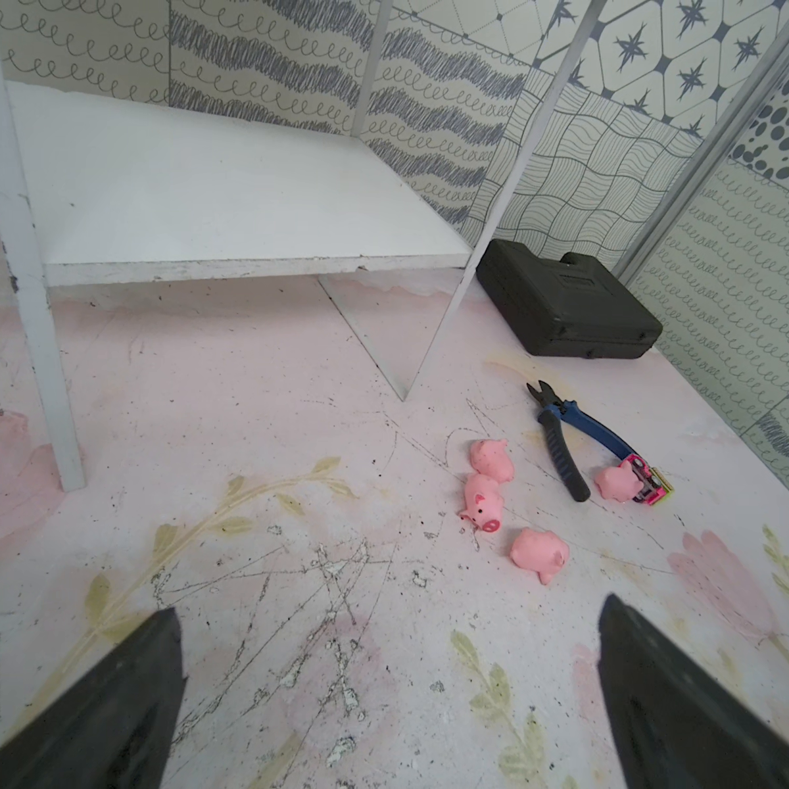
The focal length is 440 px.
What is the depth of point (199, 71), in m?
0.462
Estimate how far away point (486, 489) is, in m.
0.372
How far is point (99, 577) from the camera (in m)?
0.264
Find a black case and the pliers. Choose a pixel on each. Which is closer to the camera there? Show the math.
Black case: pixel (570, 313), depth: about 58.0 cm
Pliers: pixel (557, 409), depth: about 50.0 cm
Compare the depths: 50.0 < 58.0
Answer: pliers
